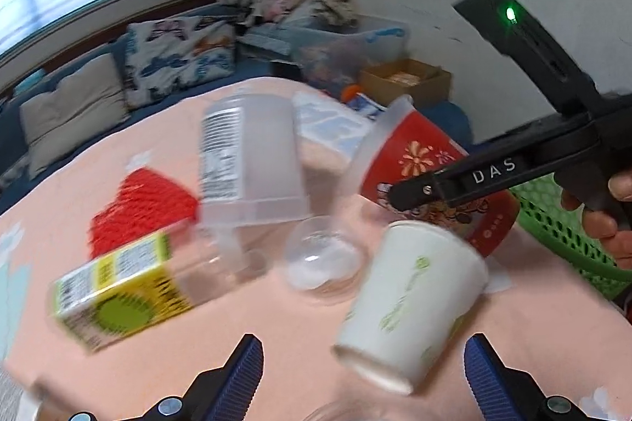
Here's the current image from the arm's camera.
[request] If x were measured leftward from the right edge, which of the white paper cup and the image centre would have the higher x, the object or the centre?
[reply] the centre
[request] Which way should a virtual pan shift the view, left or right, so that the white paper cup drifts toward the edge?
[reply] left
